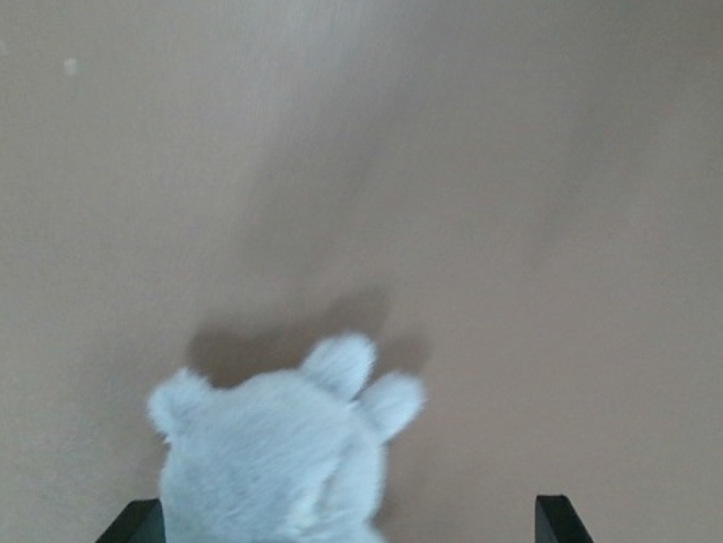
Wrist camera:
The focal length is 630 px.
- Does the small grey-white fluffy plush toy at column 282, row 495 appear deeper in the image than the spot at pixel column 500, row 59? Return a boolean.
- false
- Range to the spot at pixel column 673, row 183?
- 288 millimeters
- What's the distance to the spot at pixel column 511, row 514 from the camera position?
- 295 millimeters
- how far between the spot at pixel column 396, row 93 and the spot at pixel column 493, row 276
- 91 millimeters
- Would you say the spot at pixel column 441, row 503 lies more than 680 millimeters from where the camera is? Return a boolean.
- false
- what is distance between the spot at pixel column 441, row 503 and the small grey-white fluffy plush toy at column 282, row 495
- 110 millimeters
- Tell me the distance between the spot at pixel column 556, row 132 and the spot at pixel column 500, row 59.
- 41 millimeters
